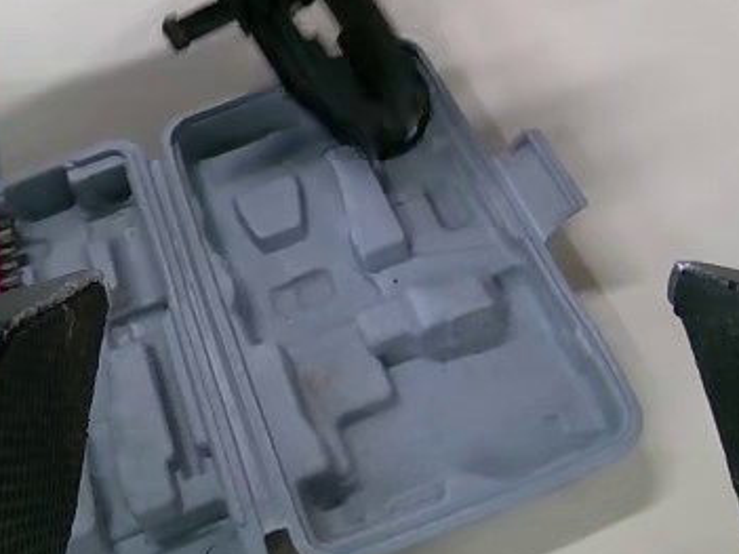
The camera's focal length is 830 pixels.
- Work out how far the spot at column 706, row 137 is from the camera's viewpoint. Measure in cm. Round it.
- 34 cm
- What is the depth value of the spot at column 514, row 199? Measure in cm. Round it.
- 31 cm
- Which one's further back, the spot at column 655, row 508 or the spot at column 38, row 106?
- The spot at column 38, row 106
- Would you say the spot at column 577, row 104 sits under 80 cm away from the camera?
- Yes
